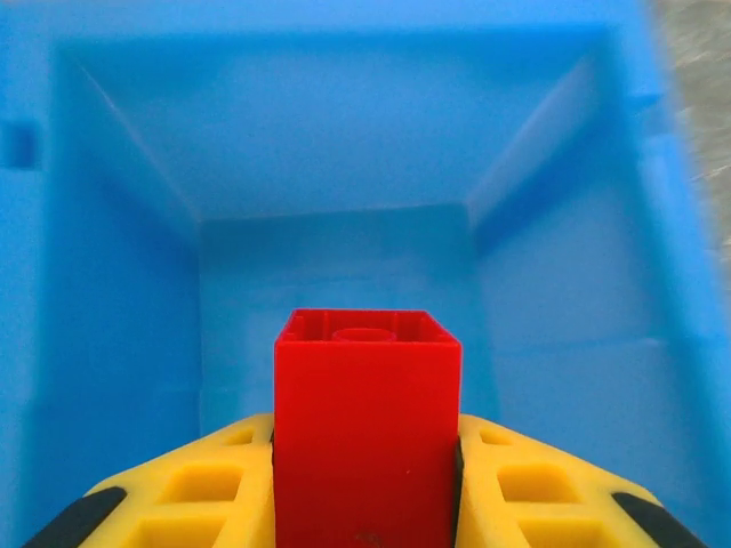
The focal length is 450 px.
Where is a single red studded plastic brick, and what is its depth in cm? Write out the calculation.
Pixel: (366, 434)
Endpoints: (274, 427), (457, 430)
Apparent size = √((457 - 274)² + (430 - 427)²) = 183 px
Physical size ≈ 2.9 cm
Depth = focal length × physical size / apparent size = 450 × 2.9 / 183 = 7.1 cm
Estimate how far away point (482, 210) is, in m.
0.193
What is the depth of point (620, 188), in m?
0.113
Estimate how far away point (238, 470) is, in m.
0.069
